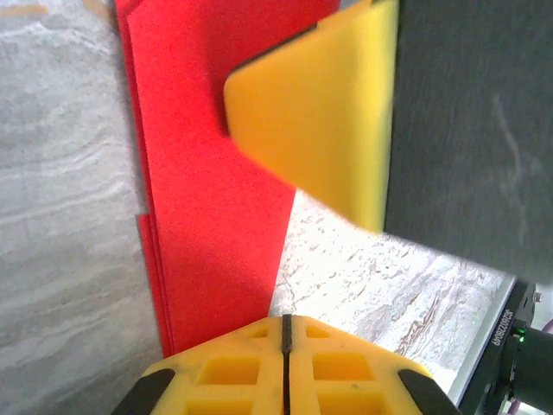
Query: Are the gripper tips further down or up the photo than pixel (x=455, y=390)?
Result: up
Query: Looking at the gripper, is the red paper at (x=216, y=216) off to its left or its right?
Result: left
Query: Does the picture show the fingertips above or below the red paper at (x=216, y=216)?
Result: below
